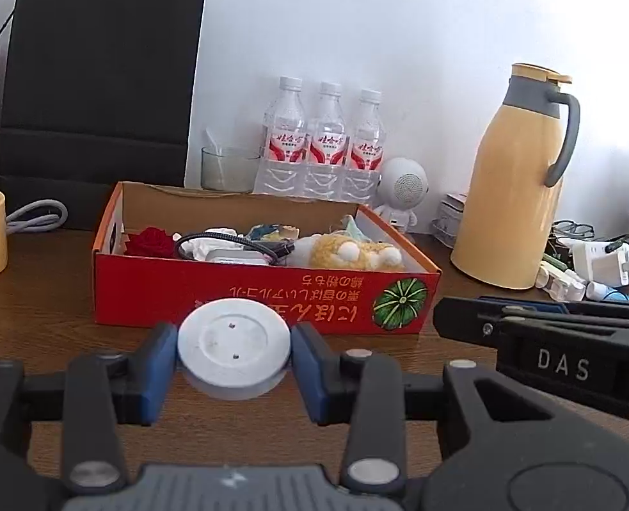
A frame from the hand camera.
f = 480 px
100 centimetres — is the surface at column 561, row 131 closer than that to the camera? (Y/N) Y
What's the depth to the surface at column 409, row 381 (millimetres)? 102 millimetres
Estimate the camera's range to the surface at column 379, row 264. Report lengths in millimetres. 482 millimetres
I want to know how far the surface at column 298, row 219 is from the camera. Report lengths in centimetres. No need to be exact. 64 centimetres
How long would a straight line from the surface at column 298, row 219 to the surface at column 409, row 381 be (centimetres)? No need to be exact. 54 centimetres
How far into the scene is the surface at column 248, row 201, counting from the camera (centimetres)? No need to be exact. 61 centimetres
